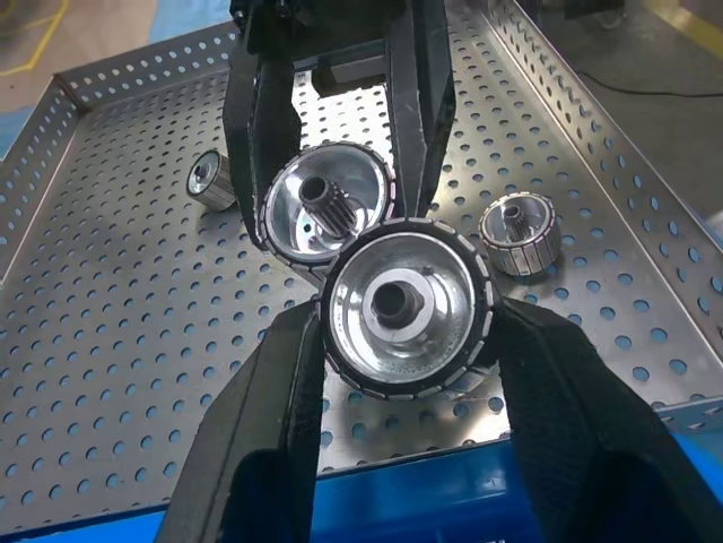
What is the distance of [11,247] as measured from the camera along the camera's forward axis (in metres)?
0.339

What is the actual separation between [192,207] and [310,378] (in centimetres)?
27.0

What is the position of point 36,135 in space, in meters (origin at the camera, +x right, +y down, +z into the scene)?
(-0.293, -0.128, 0.396)

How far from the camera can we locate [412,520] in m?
0.142

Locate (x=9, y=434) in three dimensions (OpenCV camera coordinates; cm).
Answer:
(-19.3, 8.8, 24.1)

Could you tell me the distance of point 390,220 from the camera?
0.348 feet

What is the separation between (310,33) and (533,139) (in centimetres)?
17.2

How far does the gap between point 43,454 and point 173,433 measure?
0.245ft

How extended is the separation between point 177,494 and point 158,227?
11.39 inches

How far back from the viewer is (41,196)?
1.243 feet

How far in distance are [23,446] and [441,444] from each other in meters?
0.221

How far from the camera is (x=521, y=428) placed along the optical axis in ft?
0.280

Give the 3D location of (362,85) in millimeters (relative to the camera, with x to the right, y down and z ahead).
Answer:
(1, -68, 158)

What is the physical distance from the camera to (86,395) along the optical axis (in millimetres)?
244

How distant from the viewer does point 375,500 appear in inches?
5.60

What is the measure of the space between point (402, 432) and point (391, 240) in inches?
4.29

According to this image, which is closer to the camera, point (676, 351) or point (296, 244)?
point (296, 244)

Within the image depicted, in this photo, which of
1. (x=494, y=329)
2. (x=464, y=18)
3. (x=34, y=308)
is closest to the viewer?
(x=494, y=329)

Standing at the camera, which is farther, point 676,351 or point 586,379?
point 676,351

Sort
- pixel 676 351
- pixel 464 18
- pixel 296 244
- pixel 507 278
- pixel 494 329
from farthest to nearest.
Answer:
pixel 464 18 > pixel 507 278 > pixel 676 351 > pixel 296 244 > pixel 494 329

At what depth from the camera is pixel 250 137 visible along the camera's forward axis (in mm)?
136

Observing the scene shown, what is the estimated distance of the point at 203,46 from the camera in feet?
1.408

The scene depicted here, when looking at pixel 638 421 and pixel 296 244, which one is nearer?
pixel 638 421
